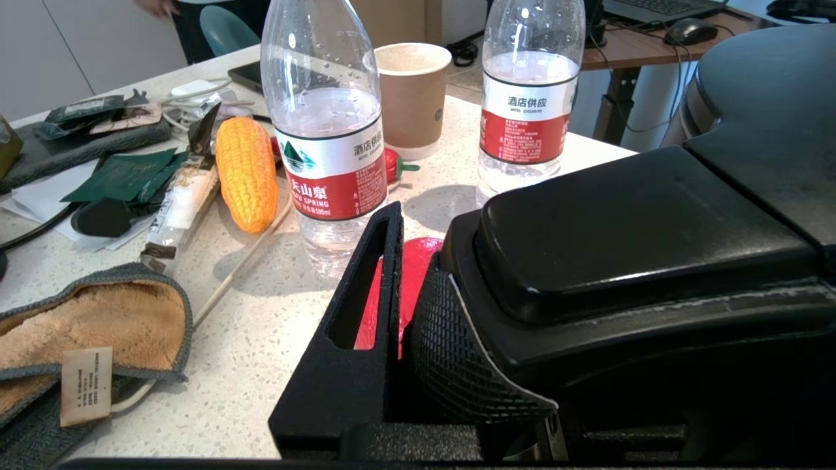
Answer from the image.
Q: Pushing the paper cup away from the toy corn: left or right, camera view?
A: Right.
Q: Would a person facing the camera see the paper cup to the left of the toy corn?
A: Yes.
